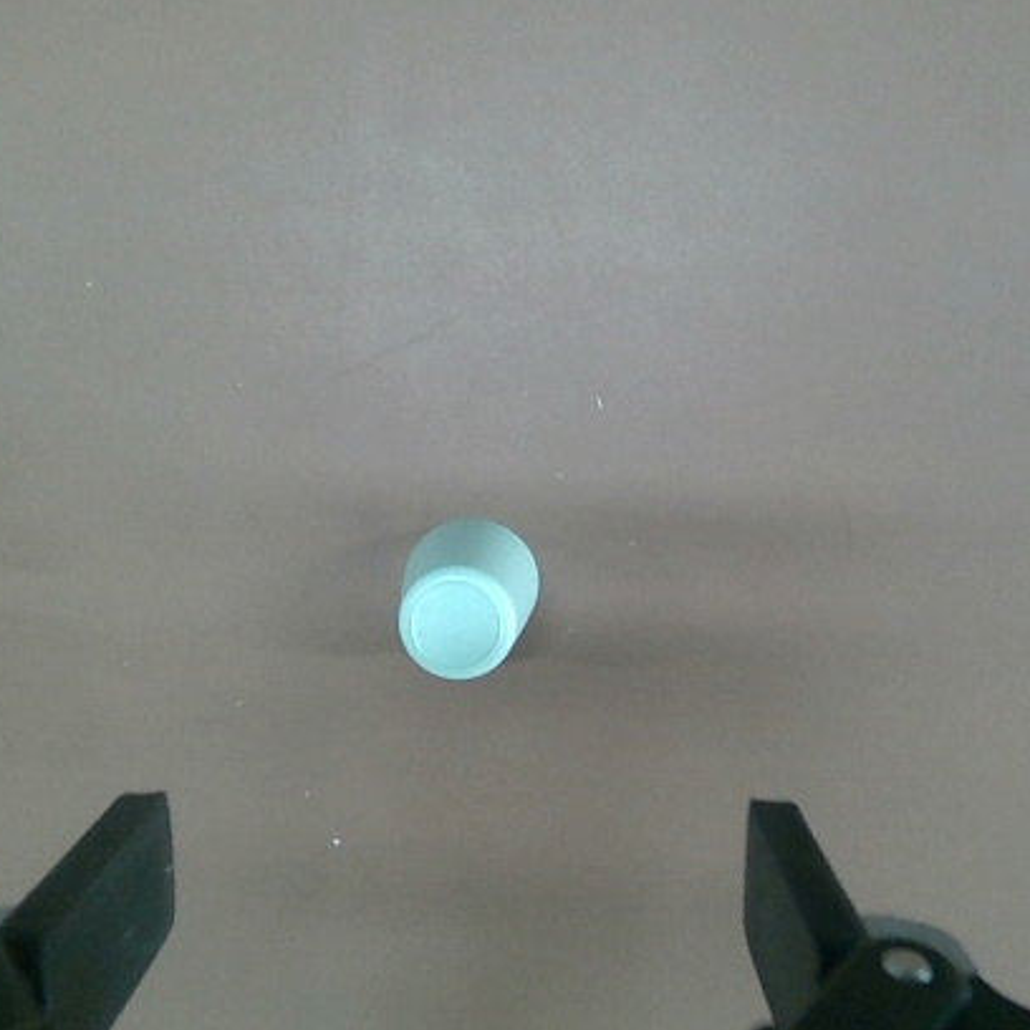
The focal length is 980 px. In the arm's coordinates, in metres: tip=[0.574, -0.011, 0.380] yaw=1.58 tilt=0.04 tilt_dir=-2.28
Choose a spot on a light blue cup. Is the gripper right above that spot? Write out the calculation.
Light blue cup: pixel (473, 571)
Going straight down, the gripper lands at: (526, 511)
Gap right in the image: about -0.023 m
Gap up in the image: about -0.016 m
Image right, in the arm's axes = (cos(yaw), sin(yaw)) = (cos(1.58), sin(1.58)) = (-0.009, 1.000)
Image up, in the arm's axes = (-sin(yaw), cos(yaw)) = (-1.000, -0.009)
Move = gap right * image right + gap up * image up = -0.023 * (-0.009, 1.000) + (-0.016) * (-1.000, -0.009) = (0.016, -0.023) m
Goal = tip + move = (0.574, -0.011) + (0.016, -0.023) = (0.590, -0.034) m
Length of the move = sqrt(0.016^2 + (-0.023)^2) = 0.028 m
Lined up (within 0.02 m)? 0.028 >= 0.02, so no
